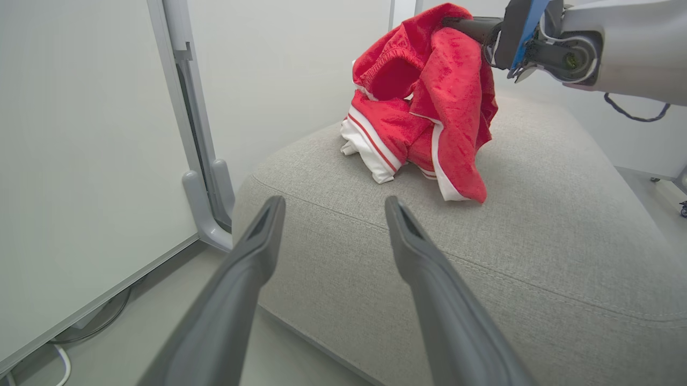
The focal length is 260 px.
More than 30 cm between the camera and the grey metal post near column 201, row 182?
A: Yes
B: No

A

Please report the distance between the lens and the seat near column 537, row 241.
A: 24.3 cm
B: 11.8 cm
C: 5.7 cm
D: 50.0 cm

A

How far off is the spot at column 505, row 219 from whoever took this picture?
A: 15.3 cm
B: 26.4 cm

B

